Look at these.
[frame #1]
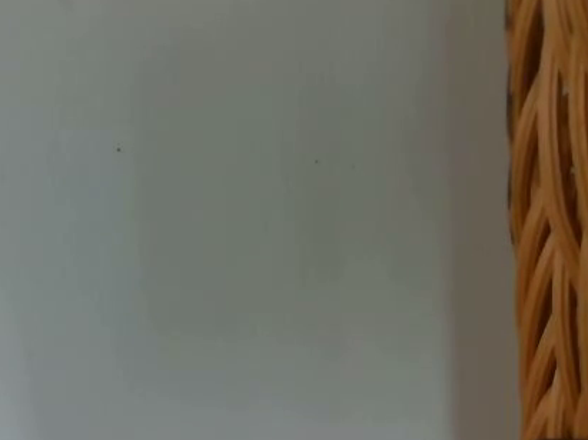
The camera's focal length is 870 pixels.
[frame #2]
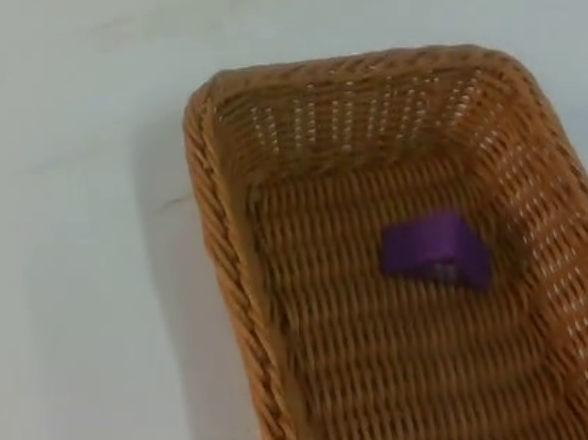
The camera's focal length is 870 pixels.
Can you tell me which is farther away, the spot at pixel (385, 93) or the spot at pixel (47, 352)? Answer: It's the spot at pixel (385, 93).
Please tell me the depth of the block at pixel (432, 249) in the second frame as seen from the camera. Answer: Around 46.4 cm.
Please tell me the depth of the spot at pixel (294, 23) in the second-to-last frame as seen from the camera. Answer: Approximately 20.7 cm.
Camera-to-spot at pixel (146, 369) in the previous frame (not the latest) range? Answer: I'd estimate 19.8 cm.
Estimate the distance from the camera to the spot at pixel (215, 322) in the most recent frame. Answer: I'd estimate 45.4 cm.
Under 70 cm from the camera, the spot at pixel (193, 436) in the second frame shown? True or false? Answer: True
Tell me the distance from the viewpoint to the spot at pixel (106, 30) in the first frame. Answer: It's roughly 19.0 cm from the lens.
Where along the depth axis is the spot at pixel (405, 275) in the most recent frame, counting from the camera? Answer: Close to 47.6 cm.
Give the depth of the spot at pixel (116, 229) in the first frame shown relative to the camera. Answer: Maybe 19.3 cm.
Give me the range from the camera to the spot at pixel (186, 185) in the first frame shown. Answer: Estimated at 19.9 cm.
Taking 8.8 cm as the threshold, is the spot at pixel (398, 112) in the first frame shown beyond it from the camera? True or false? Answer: True
